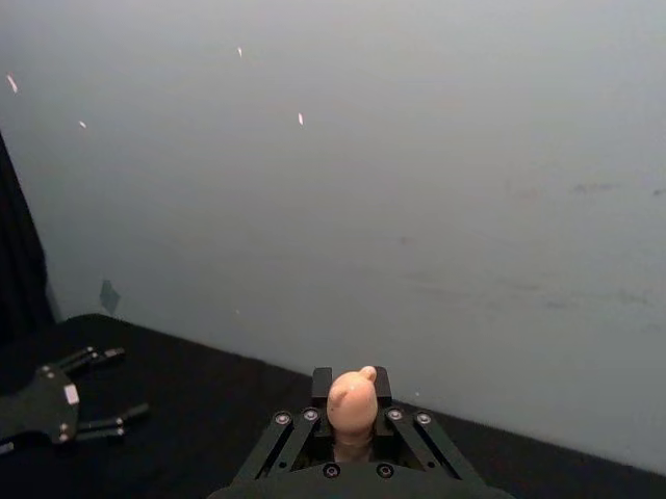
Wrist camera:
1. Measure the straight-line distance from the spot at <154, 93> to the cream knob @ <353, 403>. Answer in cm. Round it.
60
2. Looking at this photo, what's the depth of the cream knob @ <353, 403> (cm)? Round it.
13
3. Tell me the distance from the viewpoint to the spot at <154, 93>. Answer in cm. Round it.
59
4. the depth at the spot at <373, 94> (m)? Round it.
0.44
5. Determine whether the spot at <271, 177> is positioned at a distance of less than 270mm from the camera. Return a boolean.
false
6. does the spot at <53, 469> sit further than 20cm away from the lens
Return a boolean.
true
